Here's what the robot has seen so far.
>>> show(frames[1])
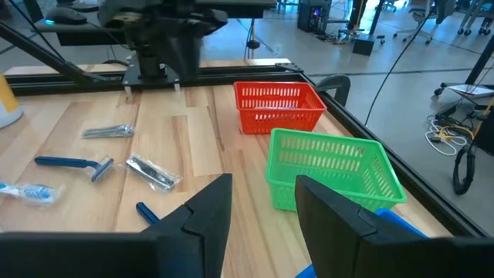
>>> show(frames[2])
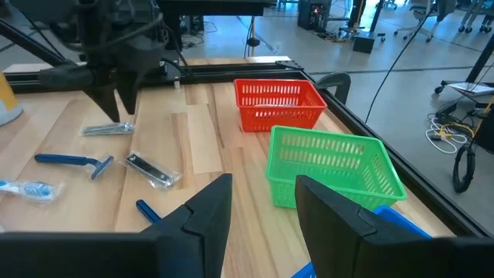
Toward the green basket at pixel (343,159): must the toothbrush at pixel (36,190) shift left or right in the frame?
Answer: Right
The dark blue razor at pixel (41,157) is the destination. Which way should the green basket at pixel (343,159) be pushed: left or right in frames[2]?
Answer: Left
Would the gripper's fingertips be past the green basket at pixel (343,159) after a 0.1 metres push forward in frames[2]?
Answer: No
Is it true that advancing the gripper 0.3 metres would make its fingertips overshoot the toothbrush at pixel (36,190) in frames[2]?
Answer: Yes
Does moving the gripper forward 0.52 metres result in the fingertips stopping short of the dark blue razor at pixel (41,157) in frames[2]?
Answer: No
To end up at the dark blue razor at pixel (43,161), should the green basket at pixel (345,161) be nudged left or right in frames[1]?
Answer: Left
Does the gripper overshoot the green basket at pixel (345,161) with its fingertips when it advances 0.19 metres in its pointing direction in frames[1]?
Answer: No
